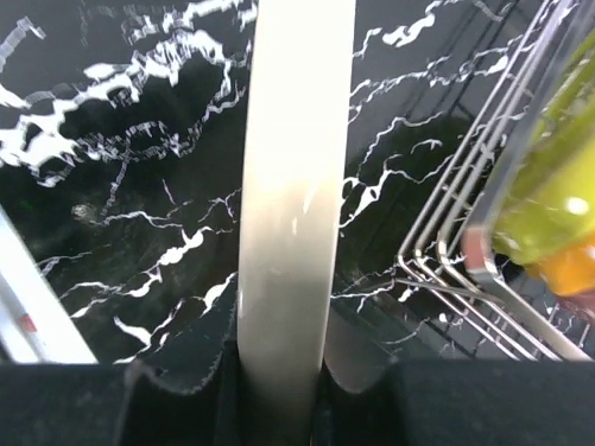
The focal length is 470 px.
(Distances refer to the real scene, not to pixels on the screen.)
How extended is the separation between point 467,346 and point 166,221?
218mm

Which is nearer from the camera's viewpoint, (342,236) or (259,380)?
(259,380)

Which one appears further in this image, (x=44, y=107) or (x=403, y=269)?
(x=403, y=269)

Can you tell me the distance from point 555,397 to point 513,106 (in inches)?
14.94

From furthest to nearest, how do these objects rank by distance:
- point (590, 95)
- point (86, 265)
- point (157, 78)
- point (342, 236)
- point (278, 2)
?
1. point (342, 236)
2. point (157, 78)
3. point (86, 265)
4. point (590, 95)
5. point (278, 2)

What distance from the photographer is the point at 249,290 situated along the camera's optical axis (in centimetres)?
8.0

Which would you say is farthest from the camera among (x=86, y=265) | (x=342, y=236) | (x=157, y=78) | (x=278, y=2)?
(x=342, y=236)

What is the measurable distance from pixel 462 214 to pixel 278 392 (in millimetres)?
281

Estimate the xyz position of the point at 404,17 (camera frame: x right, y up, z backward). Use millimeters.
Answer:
(80, 155, -352)

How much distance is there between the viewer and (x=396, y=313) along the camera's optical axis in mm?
308

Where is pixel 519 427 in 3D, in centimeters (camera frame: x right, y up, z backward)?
(1.5, -1.4, -3.2)

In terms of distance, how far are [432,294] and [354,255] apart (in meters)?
0.064

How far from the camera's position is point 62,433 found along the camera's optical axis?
0.033m

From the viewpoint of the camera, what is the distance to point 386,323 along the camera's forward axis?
0.304 meters

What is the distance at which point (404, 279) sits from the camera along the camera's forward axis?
314 mm

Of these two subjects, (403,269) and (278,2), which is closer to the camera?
(278,2)

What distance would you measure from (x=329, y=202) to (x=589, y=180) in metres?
0.166

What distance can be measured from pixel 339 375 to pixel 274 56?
5.1 cm

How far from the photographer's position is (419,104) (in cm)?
34.3

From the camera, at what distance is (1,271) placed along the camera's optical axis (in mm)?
231

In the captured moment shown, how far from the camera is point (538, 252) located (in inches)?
9.11

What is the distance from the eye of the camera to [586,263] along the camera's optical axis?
221 mm

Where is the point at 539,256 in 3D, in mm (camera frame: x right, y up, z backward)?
(119, -17, -233)
